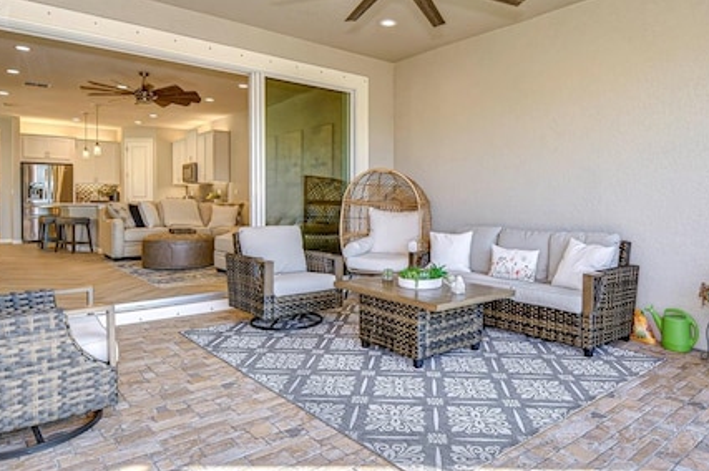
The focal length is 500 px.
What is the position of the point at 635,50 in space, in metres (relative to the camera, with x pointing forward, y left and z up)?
(3.87, -2.36, 1.56)

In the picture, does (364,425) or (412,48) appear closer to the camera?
(364,425)

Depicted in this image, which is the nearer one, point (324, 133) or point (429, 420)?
point (429, 420)

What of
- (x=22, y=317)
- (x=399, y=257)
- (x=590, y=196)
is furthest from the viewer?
(x=399, y=257)

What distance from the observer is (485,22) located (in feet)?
15.9

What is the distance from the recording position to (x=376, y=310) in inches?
146

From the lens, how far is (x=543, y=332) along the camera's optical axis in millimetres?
3769

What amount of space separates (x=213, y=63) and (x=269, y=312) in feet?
8.69

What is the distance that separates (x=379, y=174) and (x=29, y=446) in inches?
181

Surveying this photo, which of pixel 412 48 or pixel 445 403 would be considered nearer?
pixel 445 403

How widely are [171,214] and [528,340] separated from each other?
752 cm

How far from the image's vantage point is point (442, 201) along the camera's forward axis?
19.4 ft

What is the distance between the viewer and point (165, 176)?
12.2 meters

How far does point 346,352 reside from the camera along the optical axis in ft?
12.3

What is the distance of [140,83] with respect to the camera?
8053mm

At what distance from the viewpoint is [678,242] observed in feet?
12.2

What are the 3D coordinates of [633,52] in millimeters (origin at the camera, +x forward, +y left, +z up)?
(3888, -2353, 1546)

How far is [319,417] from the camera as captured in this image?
270 centimetres

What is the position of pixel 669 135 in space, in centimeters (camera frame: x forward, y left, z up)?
(370, -253, 80)

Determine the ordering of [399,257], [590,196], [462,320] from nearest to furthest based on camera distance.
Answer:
1. [462,320]
2. [590,196]
3. [399,257]

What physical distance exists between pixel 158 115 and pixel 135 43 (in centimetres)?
615

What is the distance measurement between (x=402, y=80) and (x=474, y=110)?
53.6 inches

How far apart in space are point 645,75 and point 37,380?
4.51 metres
